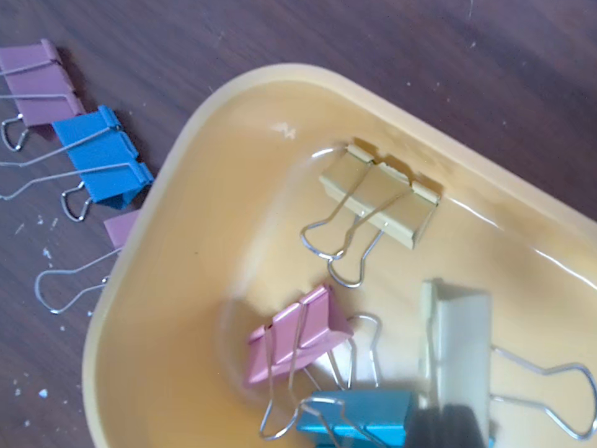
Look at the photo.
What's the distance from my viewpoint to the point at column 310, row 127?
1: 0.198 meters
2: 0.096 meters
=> 1
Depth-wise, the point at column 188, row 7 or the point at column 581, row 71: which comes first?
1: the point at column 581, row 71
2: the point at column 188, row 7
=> 1
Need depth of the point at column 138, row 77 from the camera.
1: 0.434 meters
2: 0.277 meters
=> 2
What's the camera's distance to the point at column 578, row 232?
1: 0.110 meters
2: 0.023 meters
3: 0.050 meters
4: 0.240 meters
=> 1
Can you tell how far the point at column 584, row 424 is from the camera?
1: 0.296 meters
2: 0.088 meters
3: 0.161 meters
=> 3
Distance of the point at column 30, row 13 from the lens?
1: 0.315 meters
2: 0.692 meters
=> 1
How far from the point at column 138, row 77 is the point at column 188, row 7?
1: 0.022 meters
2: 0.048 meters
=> 2
